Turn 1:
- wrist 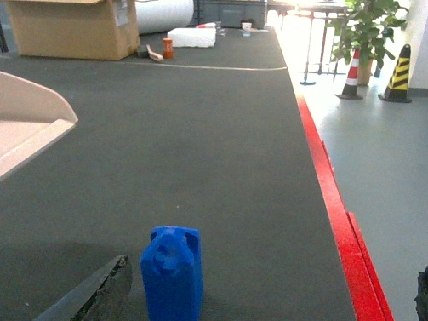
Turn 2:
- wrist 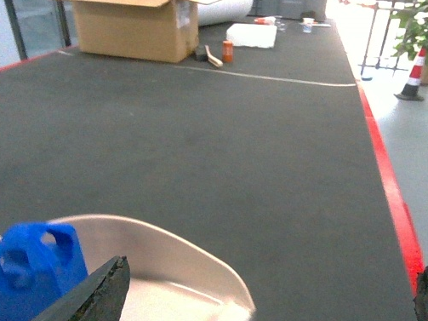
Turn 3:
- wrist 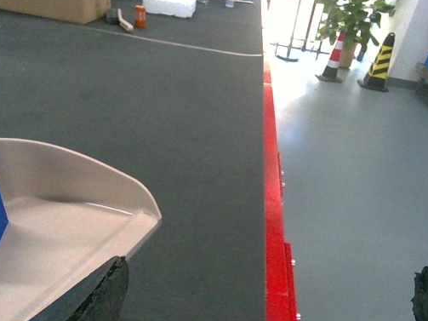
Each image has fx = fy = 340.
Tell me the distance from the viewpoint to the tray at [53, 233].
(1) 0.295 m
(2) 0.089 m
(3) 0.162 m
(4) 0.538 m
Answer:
(1)
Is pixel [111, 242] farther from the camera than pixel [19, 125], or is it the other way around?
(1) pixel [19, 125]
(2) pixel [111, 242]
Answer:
(1)
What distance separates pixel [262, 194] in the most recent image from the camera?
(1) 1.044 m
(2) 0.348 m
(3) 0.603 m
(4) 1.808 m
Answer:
(3)
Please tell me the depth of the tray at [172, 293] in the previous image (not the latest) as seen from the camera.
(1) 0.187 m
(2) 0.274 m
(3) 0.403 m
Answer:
(2)
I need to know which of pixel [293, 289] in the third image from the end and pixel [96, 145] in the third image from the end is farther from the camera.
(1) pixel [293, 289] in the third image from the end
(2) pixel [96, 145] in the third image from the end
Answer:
(2)
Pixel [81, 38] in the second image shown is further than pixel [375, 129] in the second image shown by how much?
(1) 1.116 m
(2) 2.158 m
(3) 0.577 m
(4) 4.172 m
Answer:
(3)
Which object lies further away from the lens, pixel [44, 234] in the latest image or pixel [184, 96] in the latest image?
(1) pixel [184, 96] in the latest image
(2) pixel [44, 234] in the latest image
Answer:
(1)
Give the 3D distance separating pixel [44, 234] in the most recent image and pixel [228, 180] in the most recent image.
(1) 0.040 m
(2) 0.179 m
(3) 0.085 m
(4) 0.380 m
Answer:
(4)
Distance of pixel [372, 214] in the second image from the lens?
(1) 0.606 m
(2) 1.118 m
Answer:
(1)
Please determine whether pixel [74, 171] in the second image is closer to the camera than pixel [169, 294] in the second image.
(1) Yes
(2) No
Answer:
(2)
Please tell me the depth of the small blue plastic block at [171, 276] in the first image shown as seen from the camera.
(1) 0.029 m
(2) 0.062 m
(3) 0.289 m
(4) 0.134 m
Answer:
(3)
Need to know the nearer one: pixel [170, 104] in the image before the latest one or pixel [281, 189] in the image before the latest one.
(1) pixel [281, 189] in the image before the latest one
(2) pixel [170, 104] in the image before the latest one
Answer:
(1)
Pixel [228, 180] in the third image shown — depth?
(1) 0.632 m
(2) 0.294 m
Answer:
(1)
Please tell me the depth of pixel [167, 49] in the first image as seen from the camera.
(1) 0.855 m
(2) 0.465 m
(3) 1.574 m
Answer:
(3)
